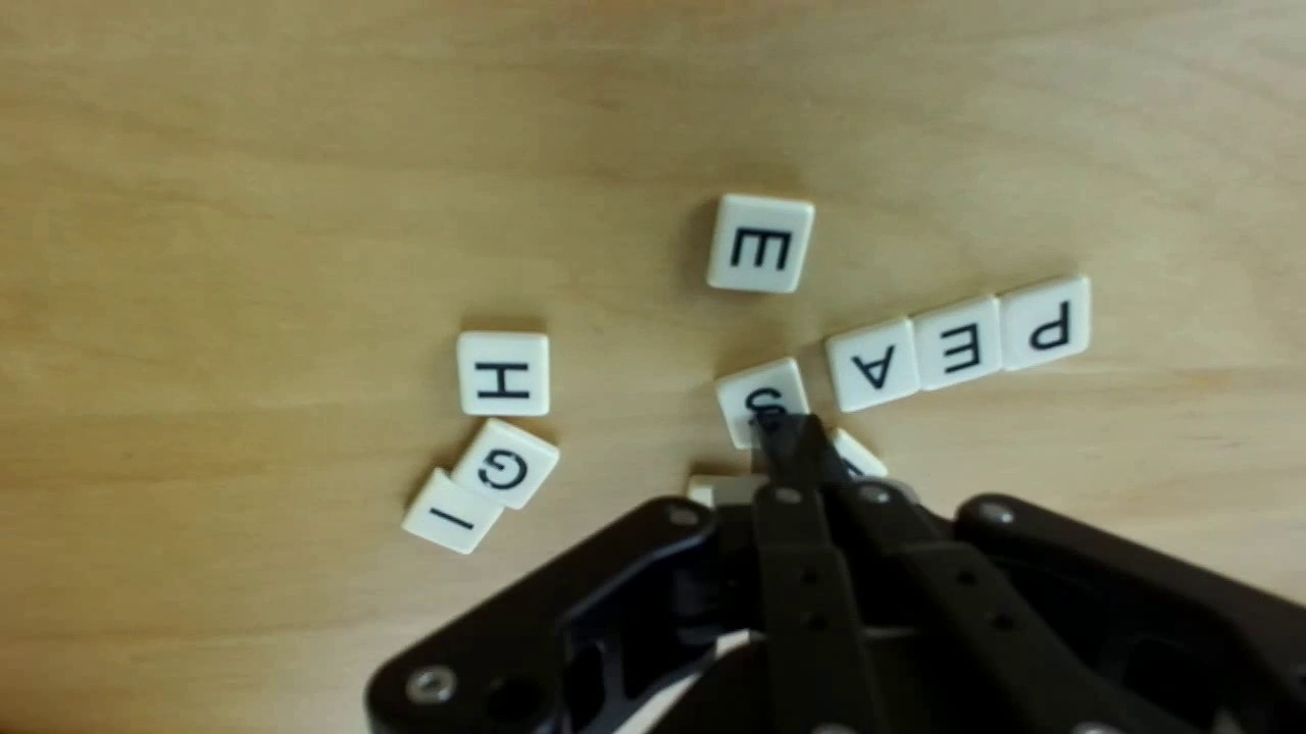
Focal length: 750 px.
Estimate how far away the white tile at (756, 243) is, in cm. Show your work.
Physical size ~ 1.9 cm
Endpoints: (713, 239), (806, 249)
Size in the image = sqrt((806 - 713)**2 + (249 - 239)**2) = 94 px
Depth = focal length * physical size / size in the image = 750 * 1.9 / 94 = 15.2 cm
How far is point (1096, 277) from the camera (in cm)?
16.3
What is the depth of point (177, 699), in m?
0.211
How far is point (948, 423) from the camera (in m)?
0.180
